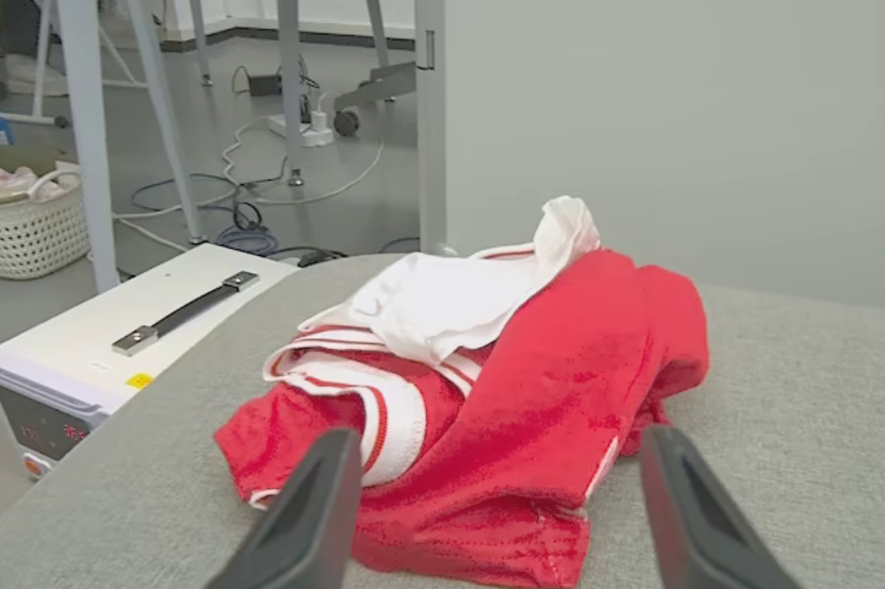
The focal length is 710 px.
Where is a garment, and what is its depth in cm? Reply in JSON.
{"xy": [507, 418], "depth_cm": 25.5}
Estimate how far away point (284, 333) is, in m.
0.412
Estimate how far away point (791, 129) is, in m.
0.604
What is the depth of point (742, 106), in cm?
60.5
